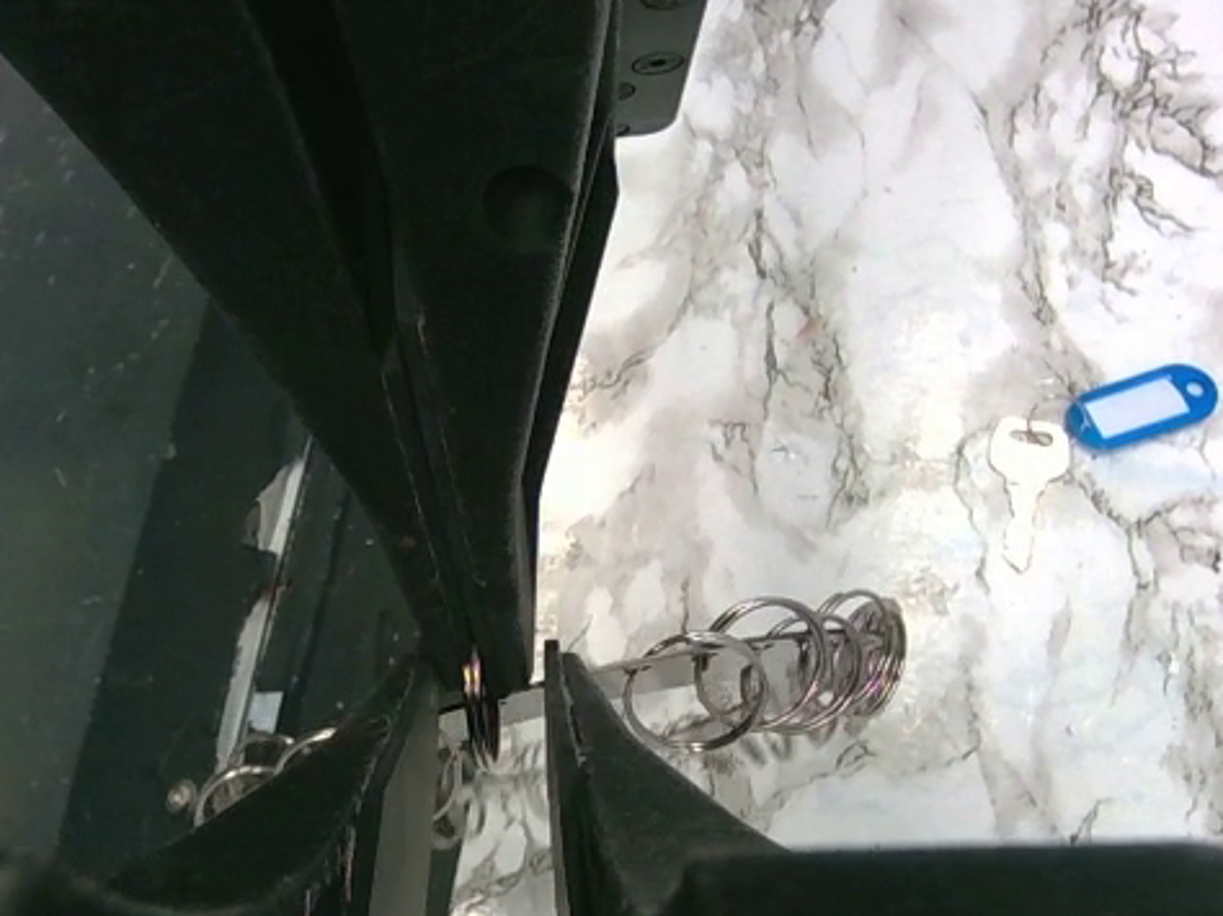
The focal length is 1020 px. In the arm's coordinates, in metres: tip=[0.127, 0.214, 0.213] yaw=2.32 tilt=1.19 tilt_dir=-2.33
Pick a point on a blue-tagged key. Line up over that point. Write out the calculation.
Blue-tagged key: at (1175, 396)
Going straight down, the gripper lands at: (489, 676)
Gap right in the picture: about 0.194 m
Gap up in the picture: about 0.122 m
Picture right, in the arm's axes = (cos(yaw), sin(yaw)) = (cos(2.32), sin(2.32)) = (-0.681, 0.732)
Picture up, in the arm's axes = (-sin(yaw), cos(yaw)) = (-0.732, -0.681)
Move = gap right * picture right + gap up * picture up = 0.194 * (-0.681, 0.732) + 0.122 * (-0.732, -0.681) = (-0.221, 0.059) m
New position = tip + move = (0.127, 0.214) + (-0.221, 0.059) = (-0.094, 0.273) m
Length of the move = sqrt((-0.221)^2 + 0.059^2) = 0.229 m
Lined up already (within 0.02 m)? 0.229 >= 0.02, so no
